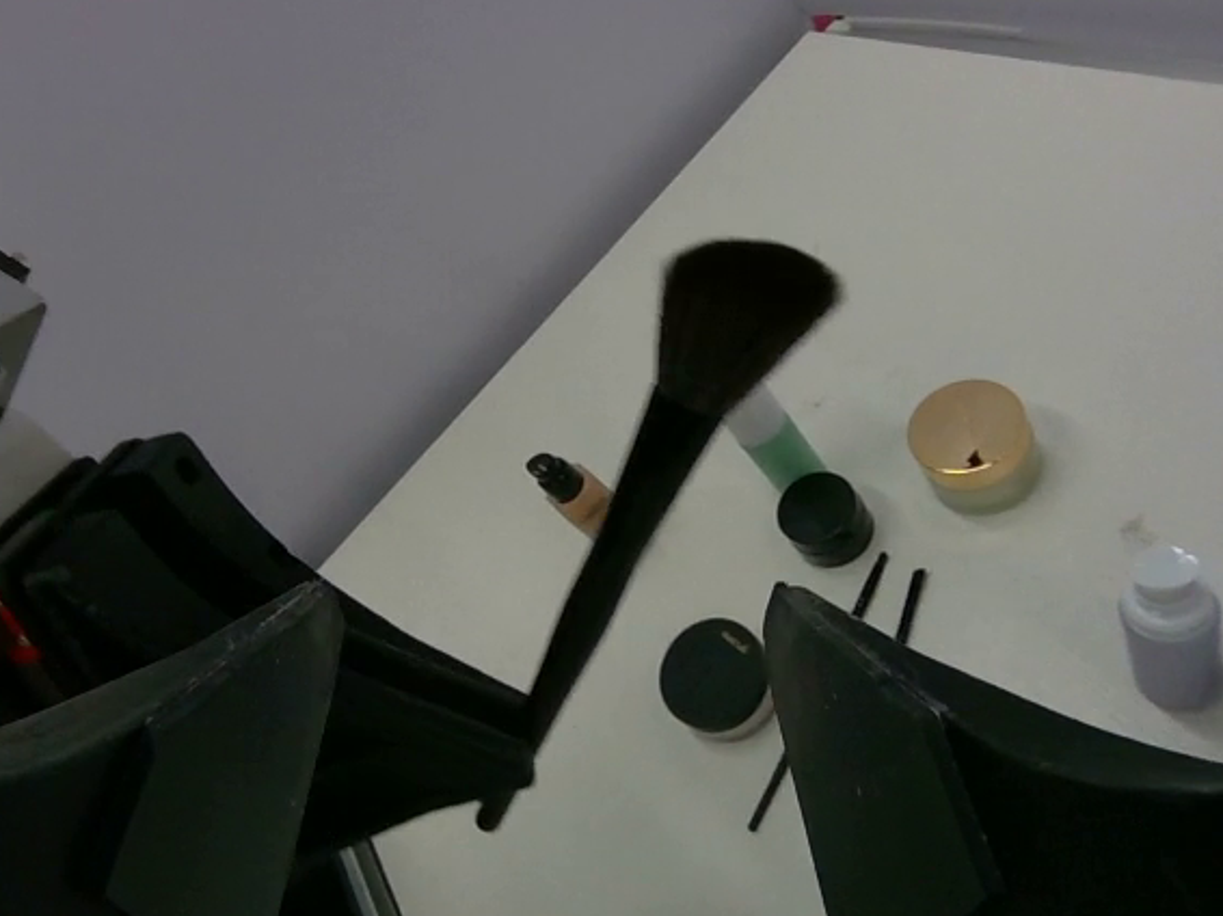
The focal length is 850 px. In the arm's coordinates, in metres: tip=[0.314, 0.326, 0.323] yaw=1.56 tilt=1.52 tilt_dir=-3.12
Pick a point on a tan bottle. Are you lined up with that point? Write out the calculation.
Tan bottle: at (578, 495)
Spot straight below the gripper: (972, 910)
Error right in the picture ≈ -0.149 m
Error up in the picture ≈ 0.236 m
Picture right, in the arm's axes = (cos(yaw), sin(yaw)) = (cos(1.56), sin(1.56)) = (0.011, 1.000)
Picture up, in the arm's axes = (-sin(yaw), cos(yaw)) = (-1.000, 0.011)
Move = error right × picture right + error up × picture up = -0.149 × (0.011, 1.000) + 0.236 × (-1.000, 0.011) = (-0.238, -0.146) m
Goal = tip + move = (0.314, 0.326) + (-0.238, -0.146) = (0.076, 0.180) m
Distance to move = √((-0.238)² + (-0.146)²) = 0.279 m
Lined up (within 0.02 m)? 0.279 ≥ 0.02, so no
